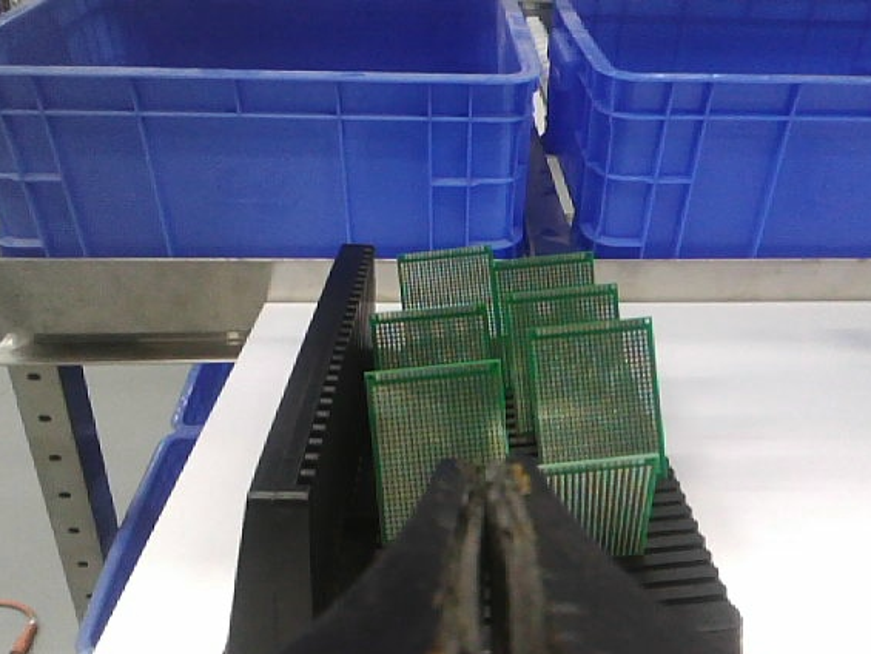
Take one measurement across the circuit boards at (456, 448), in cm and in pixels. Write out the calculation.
Physical size: about 5.8 cm
Endpoints: (374, 457), (508, 443)
Size in the image = sqrt((508 - 374)^2 + (457 - 443)^2) = 135 px
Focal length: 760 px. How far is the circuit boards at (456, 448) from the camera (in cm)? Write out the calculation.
Depth = focal length * physical size / size in the image = 760 * 5.8 / 135 = 32.7 cm
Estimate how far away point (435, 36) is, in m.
0.763
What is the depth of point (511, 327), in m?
0.391
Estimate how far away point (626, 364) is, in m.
0.359
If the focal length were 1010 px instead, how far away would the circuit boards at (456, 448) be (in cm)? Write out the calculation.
Depth = focal length * physical size / size in the image = 1010 * 5.8 / 135 = 43.4 cm
